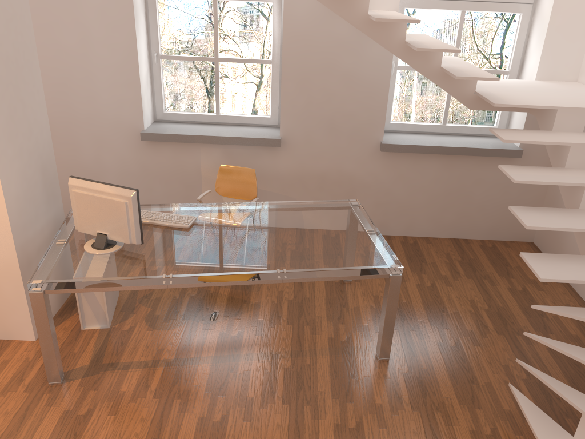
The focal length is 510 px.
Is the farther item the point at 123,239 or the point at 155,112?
the point at 155,112

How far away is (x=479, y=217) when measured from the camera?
5.17 meters

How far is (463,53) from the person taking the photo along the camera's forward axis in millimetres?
6493

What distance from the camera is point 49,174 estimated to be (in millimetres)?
3656

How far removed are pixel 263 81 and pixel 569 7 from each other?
11.9 feet

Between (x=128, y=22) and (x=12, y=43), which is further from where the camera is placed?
(x=128, y=22)

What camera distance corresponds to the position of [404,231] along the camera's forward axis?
526 cm

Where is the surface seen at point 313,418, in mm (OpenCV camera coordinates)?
(125, 1188, 3031)

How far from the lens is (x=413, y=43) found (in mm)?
3662

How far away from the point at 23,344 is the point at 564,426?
11.7 ft

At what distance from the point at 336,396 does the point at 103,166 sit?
3.27m

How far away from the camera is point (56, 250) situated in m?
3.23

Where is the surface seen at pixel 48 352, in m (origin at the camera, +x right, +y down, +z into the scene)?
(-1.49, 0.81, 3.09)

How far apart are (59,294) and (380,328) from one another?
243cm

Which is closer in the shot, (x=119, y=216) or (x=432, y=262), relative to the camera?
(x=119, y=216)

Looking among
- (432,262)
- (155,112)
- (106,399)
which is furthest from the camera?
(155,112)

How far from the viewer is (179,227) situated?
11.7 ft

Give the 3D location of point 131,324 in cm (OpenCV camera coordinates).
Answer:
(-120, 78, 377)

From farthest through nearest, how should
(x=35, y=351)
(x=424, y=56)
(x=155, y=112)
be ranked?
(x=155, y=112), (x=424, y=56), (x=35, y=351)

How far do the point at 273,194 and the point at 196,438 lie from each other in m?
2.72

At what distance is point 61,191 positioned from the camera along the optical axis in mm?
5160

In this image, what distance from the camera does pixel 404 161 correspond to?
4.94m

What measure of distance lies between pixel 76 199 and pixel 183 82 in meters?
3.89
